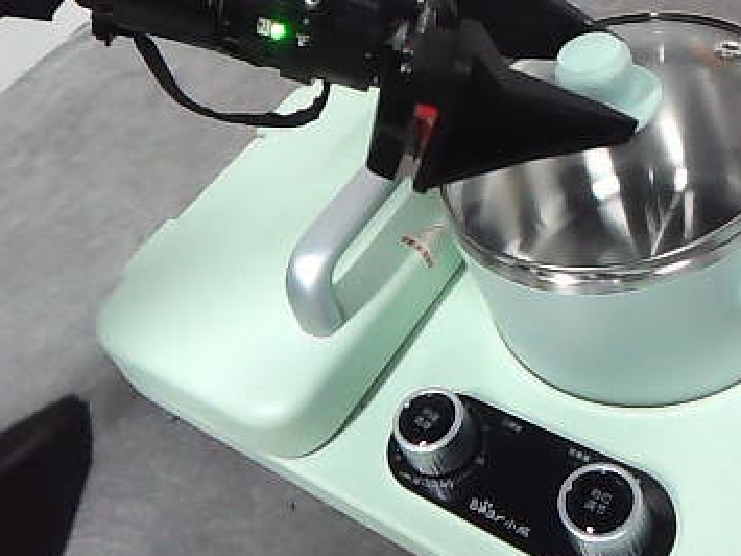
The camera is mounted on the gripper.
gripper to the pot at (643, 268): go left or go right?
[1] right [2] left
1
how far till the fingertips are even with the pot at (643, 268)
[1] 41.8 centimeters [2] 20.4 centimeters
2
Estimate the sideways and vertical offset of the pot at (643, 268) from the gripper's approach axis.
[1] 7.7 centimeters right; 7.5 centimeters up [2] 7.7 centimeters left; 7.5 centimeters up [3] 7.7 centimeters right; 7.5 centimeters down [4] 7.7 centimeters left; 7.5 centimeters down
3
